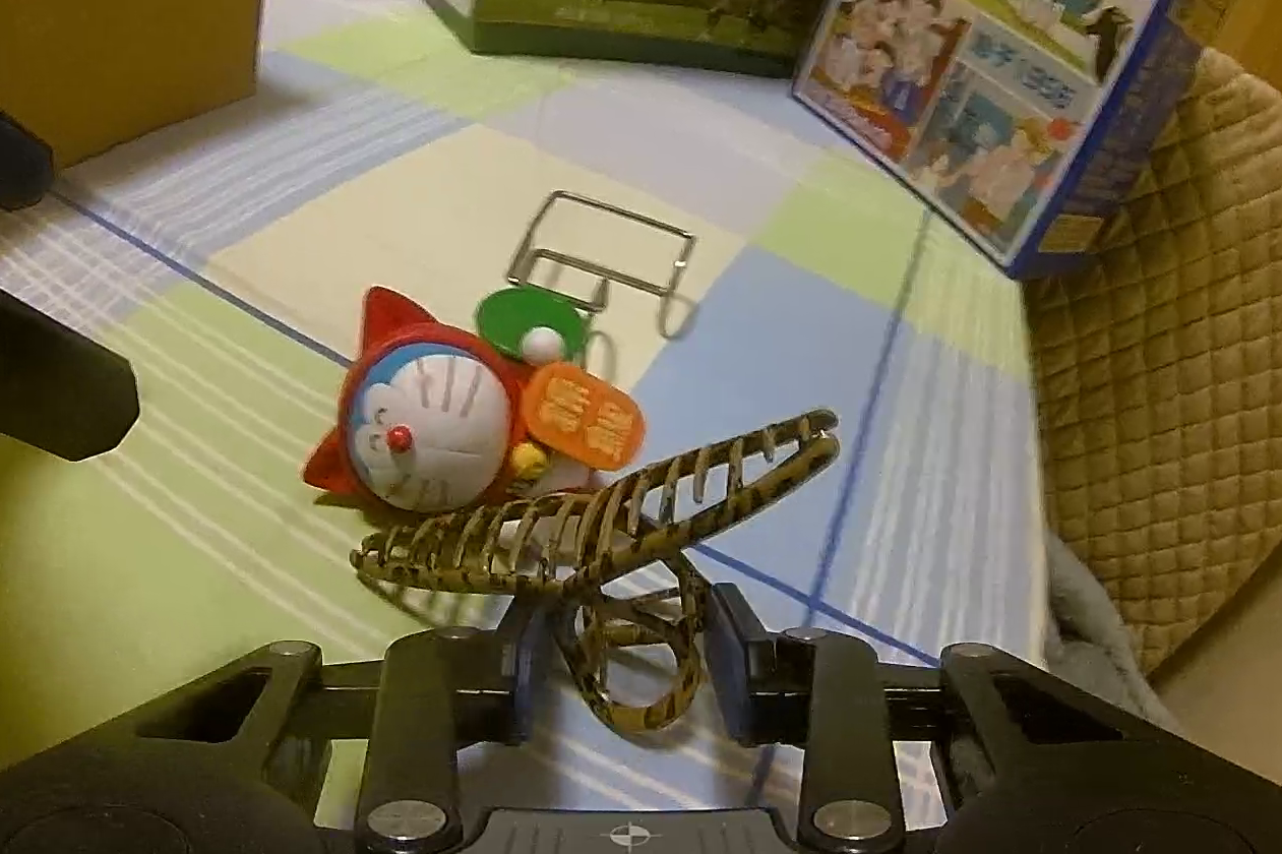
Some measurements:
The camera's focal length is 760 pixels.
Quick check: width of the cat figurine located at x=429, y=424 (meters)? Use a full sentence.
The cat figurine located at x=429, y=424 is roughly 0.041 m across.
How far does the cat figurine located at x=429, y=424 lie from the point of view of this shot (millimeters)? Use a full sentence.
The distance between the lens and the cat figurine located at x=429, y=424 is 155 mm.
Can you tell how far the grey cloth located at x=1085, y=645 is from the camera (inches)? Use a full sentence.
Relative to the camera, the grey cloth located at x=1085, y=645 sits at a depth of 21.1 in.
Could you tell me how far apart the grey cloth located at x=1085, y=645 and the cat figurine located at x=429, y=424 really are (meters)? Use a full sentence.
The segment joining the grey cloth located at x=1085, y=645 and the cat figurine located at x=429, y=424 has a length of 0.599 m.
